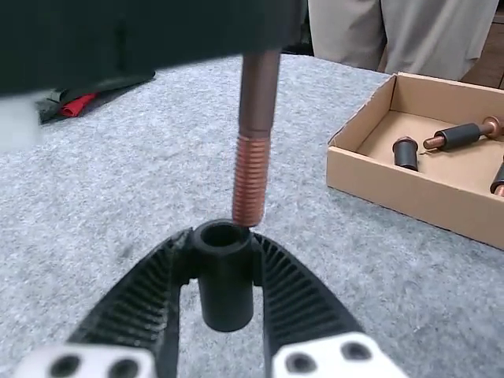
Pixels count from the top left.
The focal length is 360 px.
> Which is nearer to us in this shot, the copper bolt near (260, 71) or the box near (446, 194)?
Looking at the copper bolt near (260, 71) and the box near (446, 194), what sits nearer the lens is the copper bolt.
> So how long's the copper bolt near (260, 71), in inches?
The actual length of the copper bolt near (260, 71) is close to 2.2 in.
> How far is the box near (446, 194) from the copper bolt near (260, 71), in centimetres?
A string stretched from the box near (446, 194) to the copper bolt near (260, 71) would measure 19.7 cm.
